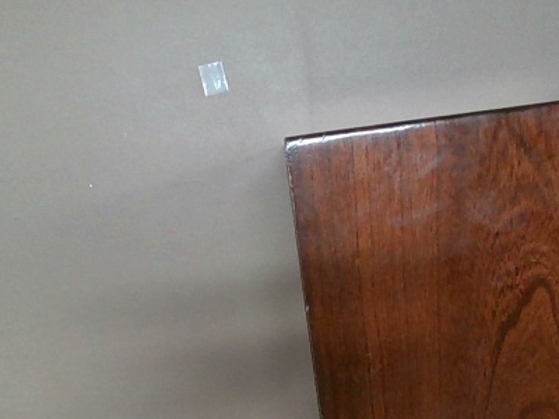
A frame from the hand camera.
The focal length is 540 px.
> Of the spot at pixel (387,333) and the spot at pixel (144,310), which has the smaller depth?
The nearer to the camera, of the spot at pixel (387,333) and the spot at pixel (144,310), is the spot at pixel (387,333).
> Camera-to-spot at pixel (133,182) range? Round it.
The spot at pixel (133,182) appears at a camera distance of 56 centimetres.
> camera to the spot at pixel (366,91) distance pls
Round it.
The camera is separated from the spot at pixel (366,91) by 55 centimetres.
